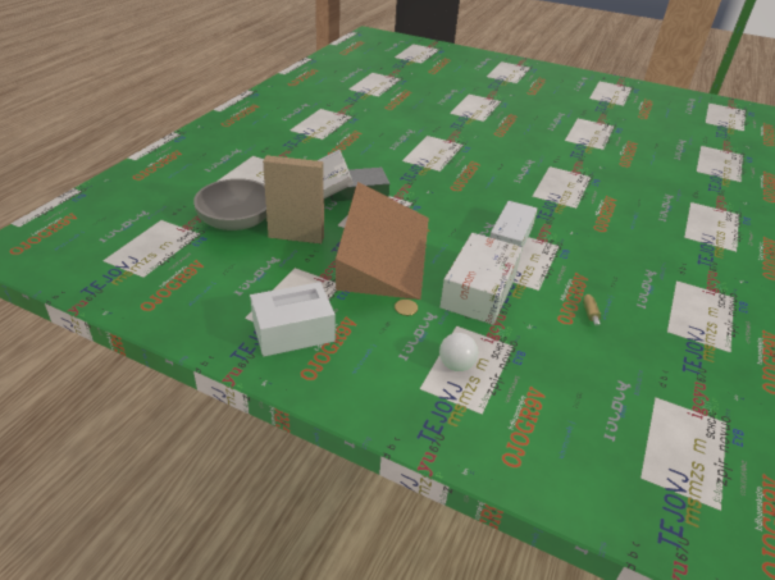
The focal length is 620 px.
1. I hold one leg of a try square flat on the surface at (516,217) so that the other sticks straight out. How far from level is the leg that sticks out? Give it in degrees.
90
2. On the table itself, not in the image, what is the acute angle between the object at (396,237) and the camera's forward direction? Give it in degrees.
3
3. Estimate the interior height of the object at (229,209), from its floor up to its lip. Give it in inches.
1.0
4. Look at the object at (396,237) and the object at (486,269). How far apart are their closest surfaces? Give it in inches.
0.9
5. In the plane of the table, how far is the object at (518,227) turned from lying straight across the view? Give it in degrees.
66
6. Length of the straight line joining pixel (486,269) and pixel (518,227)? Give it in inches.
4.4
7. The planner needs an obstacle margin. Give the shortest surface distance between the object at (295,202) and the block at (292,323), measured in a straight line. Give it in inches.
4.4
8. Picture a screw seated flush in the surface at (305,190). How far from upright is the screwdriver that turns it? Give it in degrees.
90
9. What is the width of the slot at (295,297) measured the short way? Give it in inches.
0.6
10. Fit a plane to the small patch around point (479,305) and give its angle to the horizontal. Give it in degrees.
90
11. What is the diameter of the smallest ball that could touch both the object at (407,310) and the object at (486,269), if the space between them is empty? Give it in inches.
0.9
